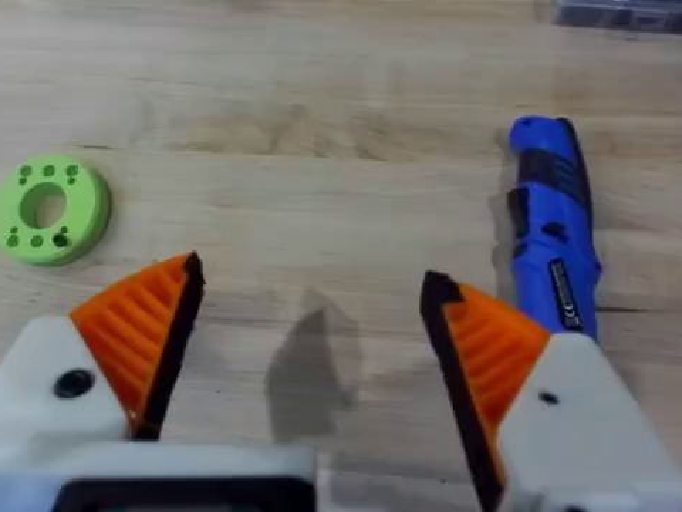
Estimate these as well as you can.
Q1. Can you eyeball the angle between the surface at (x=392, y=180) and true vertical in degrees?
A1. 90 degrees.

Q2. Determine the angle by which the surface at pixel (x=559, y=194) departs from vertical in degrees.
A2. 84 degrees.

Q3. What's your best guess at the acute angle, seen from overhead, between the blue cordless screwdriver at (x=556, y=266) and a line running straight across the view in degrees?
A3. 86 degrees.

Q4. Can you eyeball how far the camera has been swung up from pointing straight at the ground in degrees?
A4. 15 degrees.

